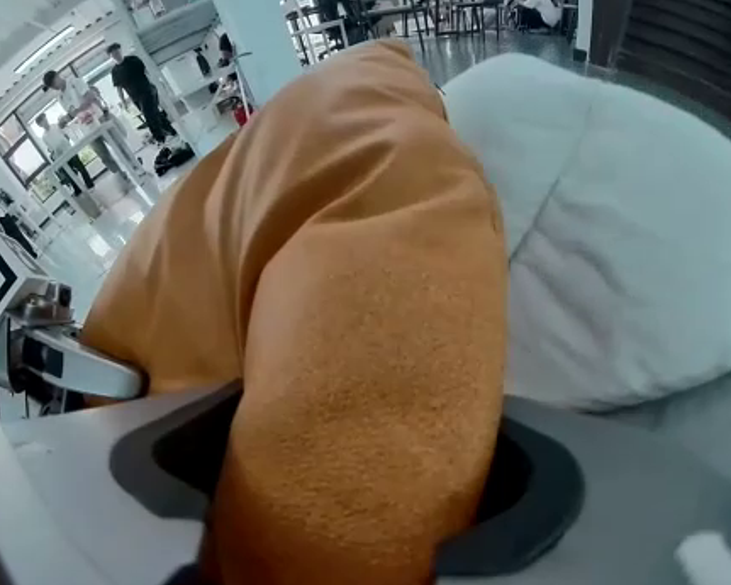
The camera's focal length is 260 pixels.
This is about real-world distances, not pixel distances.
(1) how far pixel 124,195 from pixel 550,290
A rough figure will do.
Solution: 338 centimetres
(2) Report the depth value at pixel 134,190. A rough figure will do.
Solution: 195 centimetres
(3) I'm trying to figure out if pixel 124,195 or pixel 550,290 is closer to the camera. Which?
Solution: pixel 550,290
(4) Find the distance between pixel 134,190 and pixel 552,312. A rough figure will do.
Solution: 328 centimetres
(5) What's the z-distance of pixel 518,189 from the camera? A rough figure will do.
Solution: 22 centimetres
(6) From where this photo was taken, how far away is pixel 552,312? A rough figure will do.
Solution: 20 centimetres
(7) I'm checking: pixel 543,280 further than 9.6 centimetres from the camera?
Solution: yep
